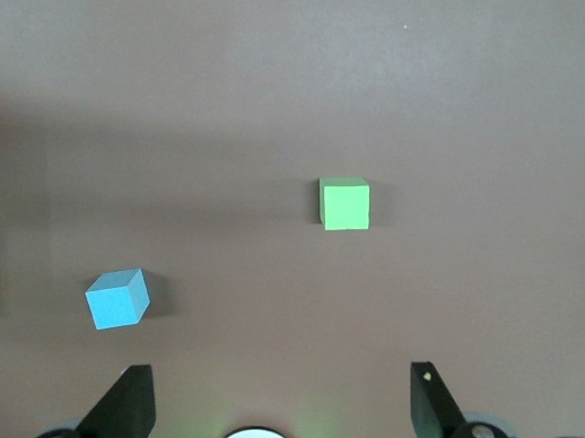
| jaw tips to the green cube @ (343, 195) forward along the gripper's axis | 16.2 in |
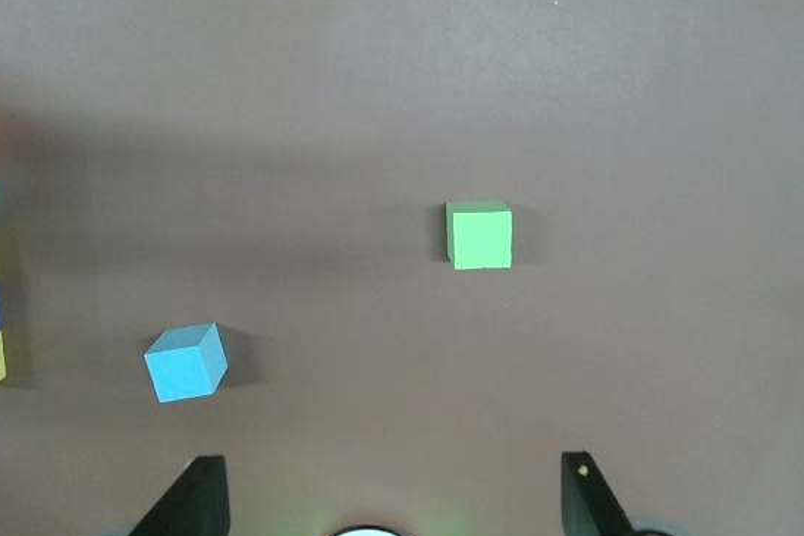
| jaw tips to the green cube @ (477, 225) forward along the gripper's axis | 16.2 in |
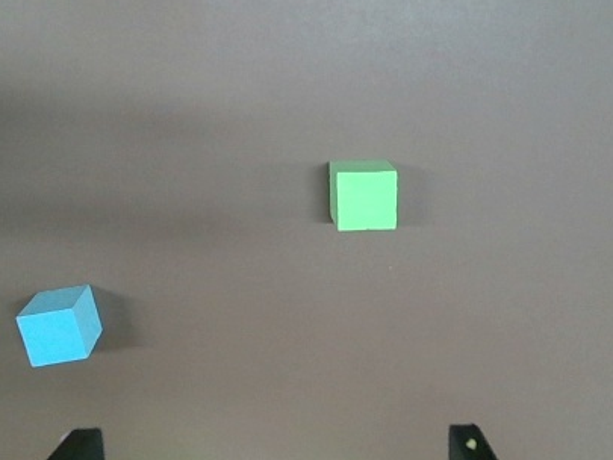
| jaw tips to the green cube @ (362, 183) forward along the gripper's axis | 16.2 in |
